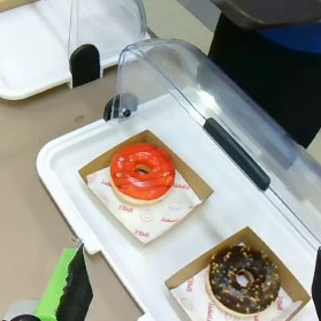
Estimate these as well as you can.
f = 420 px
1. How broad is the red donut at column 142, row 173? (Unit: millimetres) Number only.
90
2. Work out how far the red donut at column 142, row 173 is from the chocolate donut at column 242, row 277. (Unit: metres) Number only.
0.194
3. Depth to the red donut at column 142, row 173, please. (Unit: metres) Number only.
0.567
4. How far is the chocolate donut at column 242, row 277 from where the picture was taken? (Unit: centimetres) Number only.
49.7
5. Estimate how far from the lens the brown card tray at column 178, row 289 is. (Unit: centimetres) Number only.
49.4
